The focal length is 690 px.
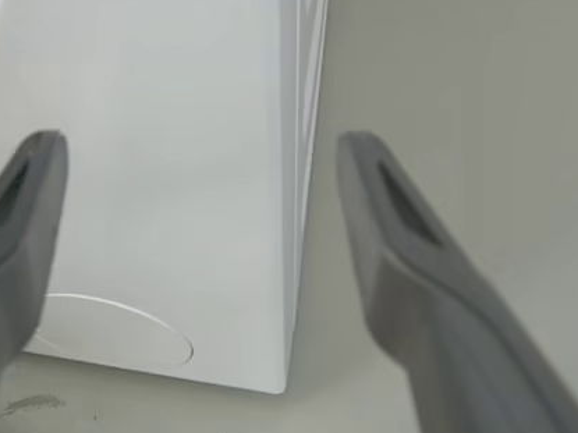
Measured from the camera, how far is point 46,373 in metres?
0.512

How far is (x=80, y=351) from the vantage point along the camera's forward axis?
18.31 inches

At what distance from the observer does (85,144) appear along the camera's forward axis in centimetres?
27.4

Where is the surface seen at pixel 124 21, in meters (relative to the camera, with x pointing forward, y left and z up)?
(0.216, 0.054, 0.064)

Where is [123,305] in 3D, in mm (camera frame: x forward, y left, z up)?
(395, 95, -51)

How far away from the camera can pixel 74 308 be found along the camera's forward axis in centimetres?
40.6

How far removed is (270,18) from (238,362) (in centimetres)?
27.6

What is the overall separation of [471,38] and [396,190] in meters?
0.665

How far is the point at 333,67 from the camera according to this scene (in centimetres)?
69.7

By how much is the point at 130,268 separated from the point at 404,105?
15.23 inches

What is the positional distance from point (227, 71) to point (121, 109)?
48 mm

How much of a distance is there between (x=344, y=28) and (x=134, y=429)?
0.456 m

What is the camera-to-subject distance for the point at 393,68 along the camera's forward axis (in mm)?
696

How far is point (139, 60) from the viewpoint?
0.756 feet

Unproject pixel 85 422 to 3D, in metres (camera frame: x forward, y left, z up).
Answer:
(0.495, 0.145, -0.145)

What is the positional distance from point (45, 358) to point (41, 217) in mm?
465

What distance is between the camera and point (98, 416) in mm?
497

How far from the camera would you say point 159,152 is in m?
0.273
